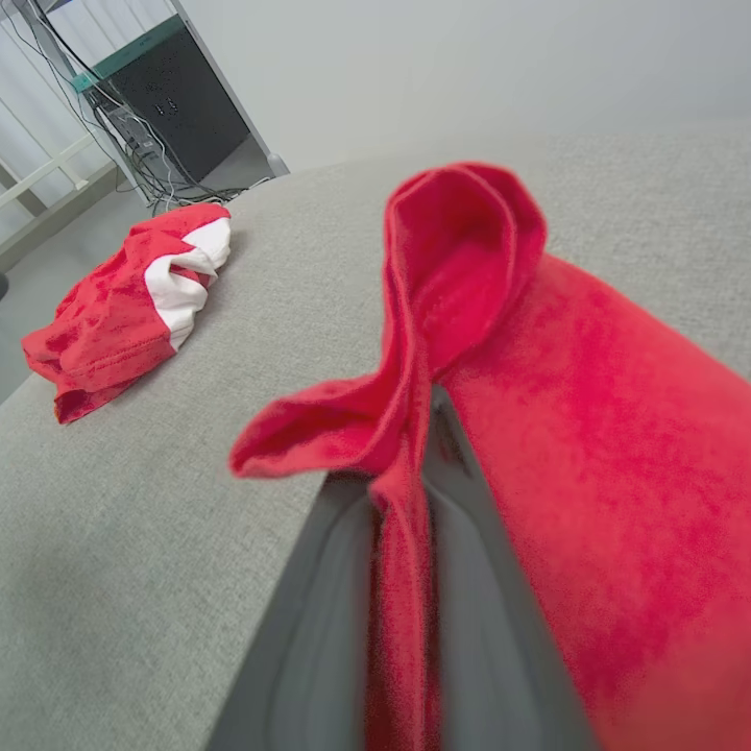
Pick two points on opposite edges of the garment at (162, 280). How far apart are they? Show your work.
Actual size ≈ 18.1 cm
Edge pixels: (58, 387), (229, 213)
Apparent size = √((229 - 58)² + (387 - 213)²) = 244 px
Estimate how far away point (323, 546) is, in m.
0.068
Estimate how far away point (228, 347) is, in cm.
31.0
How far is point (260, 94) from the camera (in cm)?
92.3
